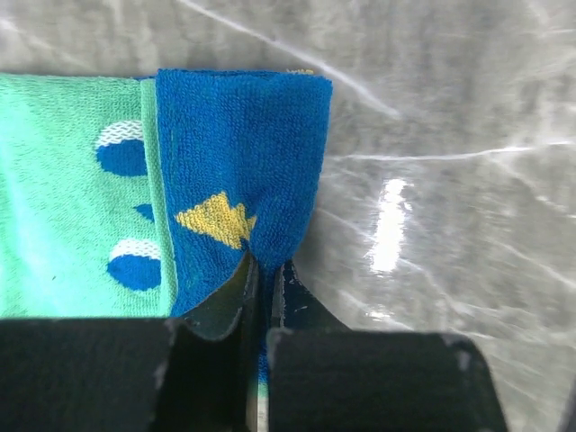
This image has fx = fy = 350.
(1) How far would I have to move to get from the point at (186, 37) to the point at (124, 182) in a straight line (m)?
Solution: Roughly 0.06 m.
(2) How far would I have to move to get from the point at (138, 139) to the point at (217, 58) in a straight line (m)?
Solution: Roughly 0.05 m.
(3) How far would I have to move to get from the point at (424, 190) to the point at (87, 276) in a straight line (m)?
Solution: Roughly 0.16 m.
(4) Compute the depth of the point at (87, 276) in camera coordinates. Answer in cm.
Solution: Looks like 16 cm.
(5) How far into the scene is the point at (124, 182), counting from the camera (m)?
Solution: The point at (124, 182) sits about 0.15 m away.
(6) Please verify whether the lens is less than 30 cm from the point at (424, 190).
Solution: Yes.
